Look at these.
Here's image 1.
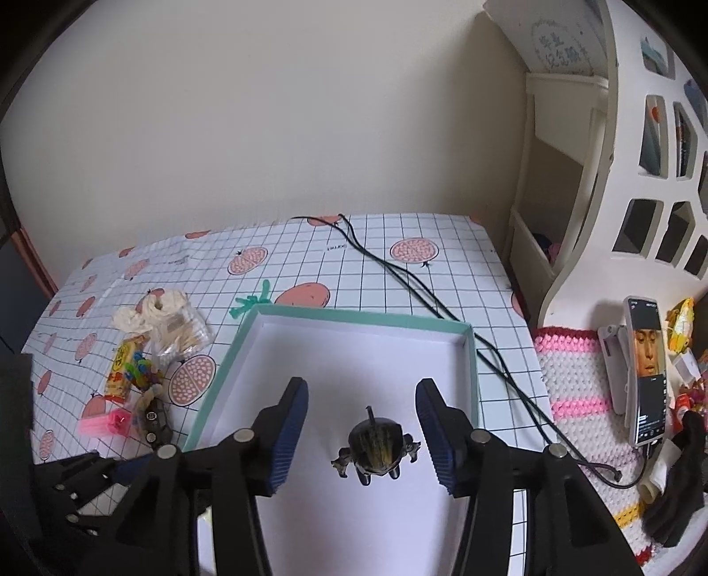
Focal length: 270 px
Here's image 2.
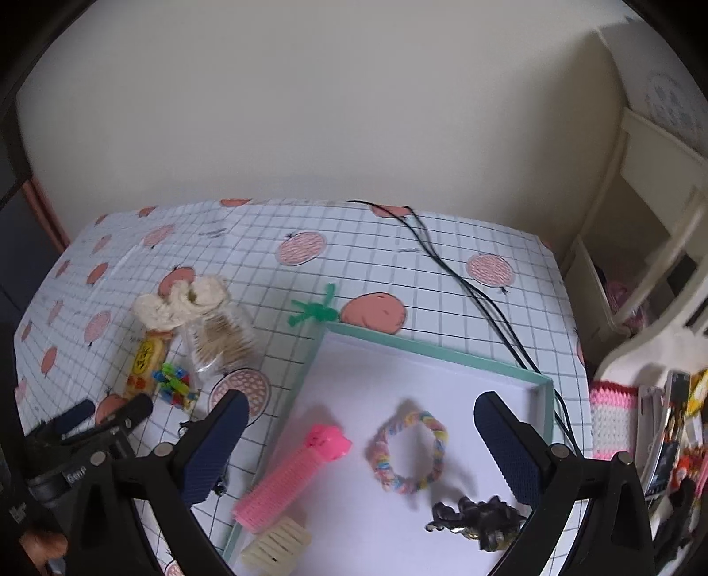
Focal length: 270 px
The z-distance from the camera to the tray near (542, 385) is 21.3 cm.
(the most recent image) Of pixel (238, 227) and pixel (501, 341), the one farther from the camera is pixel (238, 227).
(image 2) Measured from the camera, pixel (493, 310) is 28.7 cm away.
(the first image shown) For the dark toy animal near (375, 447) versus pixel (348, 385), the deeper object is pixel (348, 385).
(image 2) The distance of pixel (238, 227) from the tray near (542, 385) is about 46.0 cm.
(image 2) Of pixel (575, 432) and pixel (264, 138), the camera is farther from pixel (264, 138).
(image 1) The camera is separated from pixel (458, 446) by 7.0 cm.
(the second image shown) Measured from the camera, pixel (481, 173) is 35.6 cm away.
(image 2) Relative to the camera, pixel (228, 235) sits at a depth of 38.0 cm.
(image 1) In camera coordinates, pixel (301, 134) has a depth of 38.9 cm.
